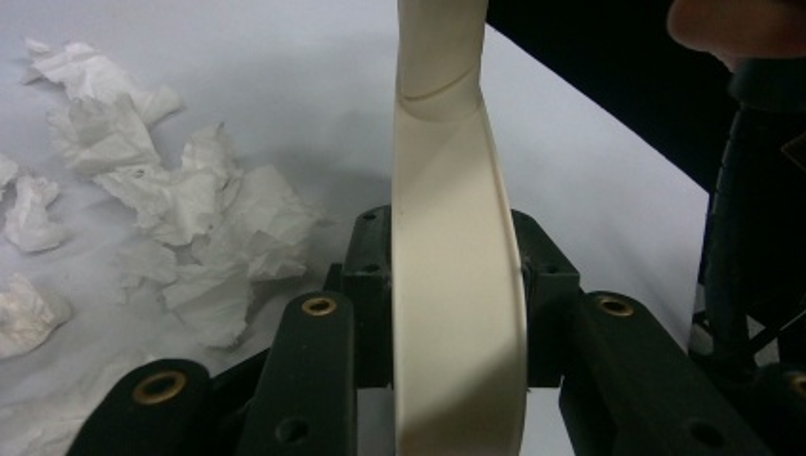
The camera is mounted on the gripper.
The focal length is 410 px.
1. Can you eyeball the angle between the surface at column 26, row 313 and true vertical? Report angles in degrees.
86 degrees
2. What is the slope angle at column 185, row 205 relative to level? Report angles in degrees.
22 degrees
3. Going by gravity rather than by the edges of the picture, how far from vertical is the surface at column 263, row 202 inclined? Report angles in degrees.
53 degrees
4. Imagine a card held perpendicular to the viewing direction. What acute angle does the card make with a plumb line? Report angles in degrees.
47 degrees
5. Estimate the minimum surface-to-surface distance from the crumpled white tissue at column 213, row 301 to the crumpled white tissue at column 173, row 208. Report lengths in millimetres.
10 mm
